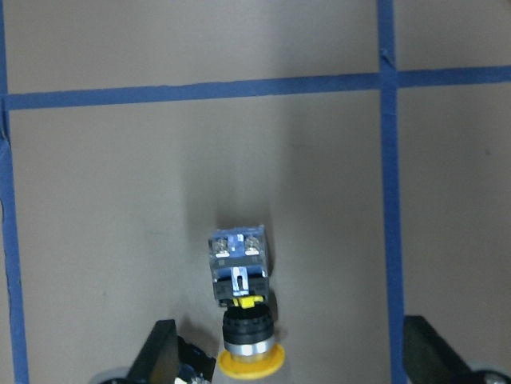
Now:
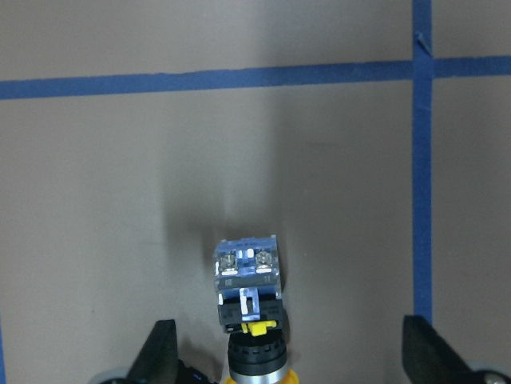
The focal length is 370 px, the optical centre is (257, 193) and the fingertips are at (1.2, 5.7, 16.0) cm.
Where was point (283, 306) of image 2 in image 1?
[270, 287]
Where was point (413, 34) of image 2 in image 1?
[379, 50]
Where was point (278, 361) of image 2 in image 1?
[265, 332]
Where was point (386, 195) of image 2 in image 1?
[360, 189]
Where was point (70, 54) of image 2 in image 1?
[85, 69]
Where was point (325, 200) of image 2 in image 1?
[307, 194]
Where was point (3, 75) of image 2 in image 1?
[26, 87]
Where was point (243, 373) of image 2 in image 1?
[235, 342]
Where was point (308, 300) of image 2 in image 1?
[294, 282]
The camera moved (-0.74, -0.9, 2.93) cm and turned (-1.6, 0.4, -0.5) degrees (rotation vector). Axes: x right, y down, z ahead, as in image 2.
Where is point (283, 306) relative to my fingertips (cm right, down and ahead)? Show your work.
Match in image 1: (270, 287)
Lens distortion: small
Without the rotation = (270, 287) rotated by (1.6, -0.4, 0.5) degrees = (267, 276)
Parallax in y = 276 - 306 = -30 px
Pixels from centre = 276 - 193 = 83 px
Depth = (focal length · move down - pixels from centre · move ahead) / parallax = (370 · (-0.9) - 83 · 2.93) / (-30) = (-333 - 243.19) / (-30) = -576.19 / (-30) = 19.2 cm
Right of the camera = (x - centre x) · depth / focal length = (283 - 257) · 19.2 / 370 = 1.3 cm
Down from the camera = (y - centre y) · depth / focal length = (306 - 193) · 19.2 / 370 = 5.9 cm
From the fingertips = (right, down, depth) - fingertips = (1.3, 5.9, 19.2) - (1.2, 5.7, 16.0) = (0.1, 0.2, 3.2) cm
Between the fingers? no
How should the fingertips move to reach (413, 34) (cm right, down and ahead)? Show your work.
Match in image 1: (379, 50)
Lens distortion: small
Without the rotation = (379, 50) rotated by (1.6, -0.4, 0.5) degrees = (379, 39)
Parallax in x = 379 - 413 = -34 px
Pixels from centre = 379 - 257 = 122 px
Depth = (focal length · move right - pixels from centre · move ahead) / parallax = (370 · (-0.74) - 122 · 2.93) / (-34) = (-273.8 - 357.46) / (-34) = -631.26 / (-34) = 18.6 cm
Right of the camera = (x - centre x) · depth / focal length = (413 - 257) · 18.6 / 370 = 7.8 cm
Down from the camera = (y - centre y) · depth / focal length = (34 - 193) · 18.6 / 370 = -8.0 cm
From the fingertips = (right, down, depth) - fingertips = (7.8, -8.0, 18.6) - (1.2, 5.7, 16.0) = (6.6, -13.7, 2.6) cm
Between the fingers? no
